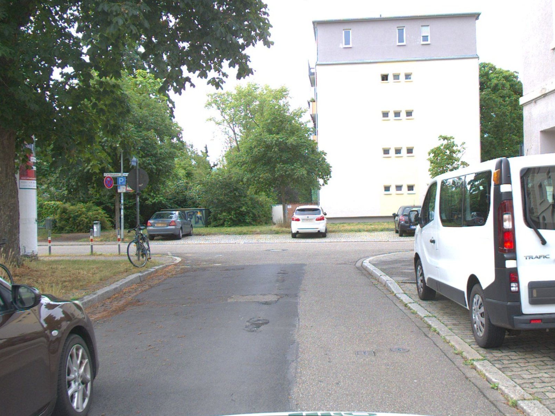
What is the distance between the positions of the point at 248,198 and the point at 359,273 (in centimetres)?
2924

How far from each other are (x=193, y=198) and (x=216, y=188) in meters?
3.89

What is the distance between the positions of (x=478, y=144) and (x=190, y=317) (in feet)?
126

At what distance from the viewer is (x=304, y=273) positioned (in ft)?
43.6

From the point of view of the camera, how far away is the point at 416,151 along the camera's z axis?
141 feet

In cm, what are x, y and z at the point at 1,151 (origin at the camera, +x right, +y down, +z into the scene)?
(-582, -113, 1209)

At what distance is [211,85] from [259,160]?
19491 mm

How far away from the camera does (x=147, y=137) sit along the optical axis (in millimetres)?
29401

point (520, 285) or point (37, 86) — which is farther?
point (37, 86)

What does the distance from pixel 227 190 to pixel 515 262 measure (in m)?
36.7

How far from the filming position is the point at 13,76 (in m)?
11.4

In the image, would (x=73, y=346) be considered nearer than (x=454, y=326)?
Yes

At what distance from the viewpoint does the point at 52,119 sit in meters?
12.0

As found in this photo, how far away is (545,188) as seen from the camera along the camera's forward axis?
19.1 feet

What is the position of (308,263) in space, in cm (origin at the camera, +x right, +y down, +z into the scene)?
(86, 146, 1544)

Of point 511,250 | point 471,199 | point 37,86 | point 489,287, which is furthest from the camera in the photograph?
point 37,86

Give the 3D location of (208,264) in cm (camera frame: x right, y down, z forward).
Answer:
(-200, 157, 1649)

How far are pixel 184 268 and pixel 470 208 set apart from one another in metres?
10.6

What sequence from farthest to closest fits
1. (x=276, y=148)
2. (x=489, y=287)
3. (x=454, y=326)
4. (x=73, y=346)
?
(x=276, y=148) → (x=454, y=326) → (x=489, y=287) → (x=73, y=346)

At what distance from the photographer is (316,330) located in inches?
283

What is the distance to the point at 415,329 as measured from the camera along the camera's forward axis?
725 cm

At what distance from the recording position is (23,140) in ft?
44.0

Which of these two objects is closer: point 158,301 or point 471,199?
point 471,199
